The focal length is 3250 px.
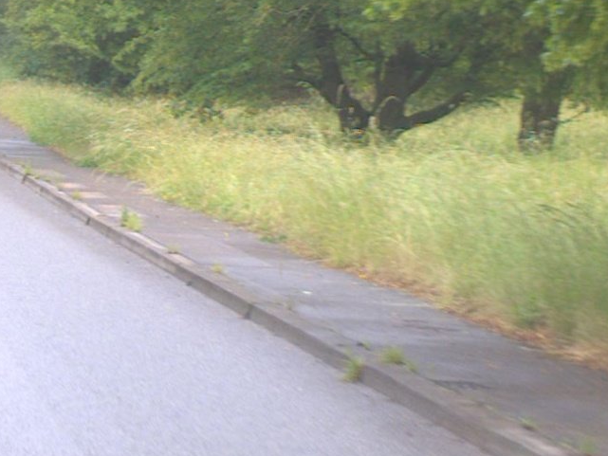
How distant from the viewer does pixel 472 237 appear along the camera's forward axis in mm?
22703

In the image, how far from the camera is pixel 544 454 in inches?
508

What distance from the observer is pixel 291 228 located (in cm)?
2936

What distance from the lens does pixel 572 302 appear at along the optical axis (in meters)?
18.6

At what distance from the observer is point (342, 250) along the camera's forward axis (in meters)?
26.2

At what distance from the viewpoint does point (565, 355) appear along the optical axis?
17.8 metres

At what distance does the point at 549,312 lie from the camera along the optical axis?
63.5ft

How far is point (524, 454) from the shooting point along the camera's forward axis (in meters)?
13.2

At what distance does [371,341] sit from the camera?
57.8 ft

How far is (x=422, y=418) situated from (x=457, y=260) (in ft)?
25.8

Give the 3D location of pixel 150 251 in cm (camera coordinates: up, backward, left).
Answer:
(-20, -2736, 129)

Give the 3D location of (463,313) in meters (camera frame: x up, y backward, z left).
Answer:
(-0.54, -20.59, -1.00)

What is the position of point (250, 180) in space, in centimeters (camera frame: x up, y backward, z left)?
(48, -3311, 54)
